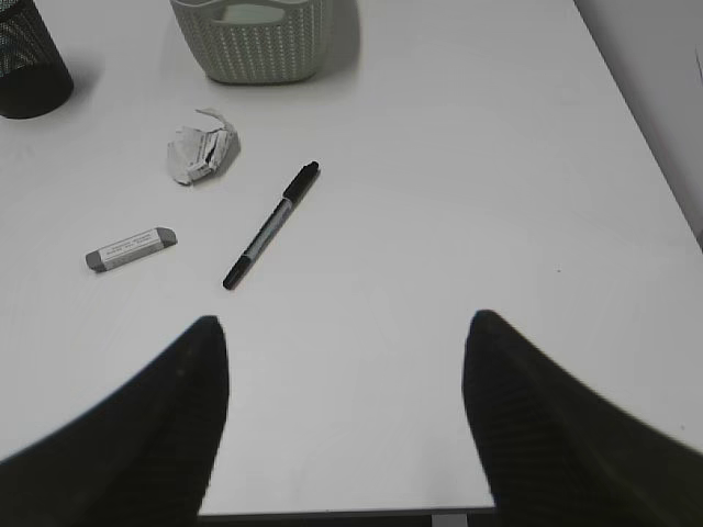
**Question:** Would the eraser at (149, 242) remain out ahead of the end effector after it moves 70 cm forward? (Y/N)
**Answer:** N

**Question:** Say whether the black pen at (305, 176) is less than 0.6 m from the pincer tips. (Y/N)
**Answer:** Y

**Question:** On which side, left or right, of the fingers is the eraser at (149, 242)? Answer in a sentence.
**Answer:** With respect to the fingers, the eraser at (149, 242) is located on the left.

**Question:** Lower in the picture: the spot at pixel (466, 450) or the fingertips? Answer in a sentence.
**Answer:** In the picture, the spot at pixel (466, 450) appears lower than the fingertips.

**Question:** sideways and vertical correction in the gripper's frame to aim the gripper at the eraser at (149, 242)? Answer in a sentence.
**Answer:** Aligning the claw with the eraser at (149, 242) in gripper coordinates takes 14.6 cm left and 9.5 cm down.

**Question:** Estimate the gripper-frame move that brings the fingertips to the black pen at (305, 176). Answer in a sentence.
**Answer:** The hand-frame displacement from the fingertips to the black pen at (305, 176) is 3.0 cm left, 6.2 cm down and 33.4 cm forward.

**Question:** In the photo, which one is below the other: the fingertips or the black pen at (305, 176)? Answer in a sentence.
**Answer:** In the photo, the fingertips are below the black pen at (305, 176).

